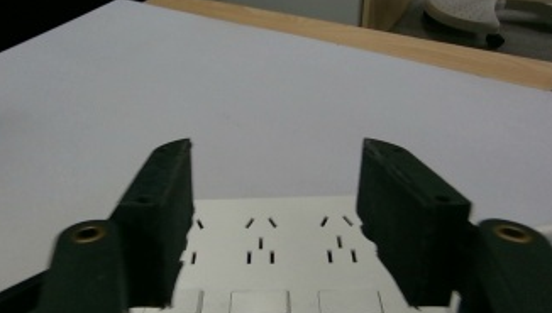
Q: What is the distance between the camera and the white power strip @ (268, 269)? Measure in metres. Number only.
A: 0.198
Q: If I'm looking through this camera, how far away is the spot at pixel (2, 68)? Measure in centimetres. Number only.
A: 44.0
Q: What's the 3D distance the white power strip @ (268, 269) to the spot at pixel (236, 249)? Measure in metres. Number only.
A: 0.022
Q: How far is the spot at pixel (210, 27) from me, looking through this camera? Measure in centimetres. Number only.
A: 48.8
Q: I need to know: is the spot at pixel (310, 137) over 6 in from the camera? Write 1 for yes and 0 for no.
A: 1
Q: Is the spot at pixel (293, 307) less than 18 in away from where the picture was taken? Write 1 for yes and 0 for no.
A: 1
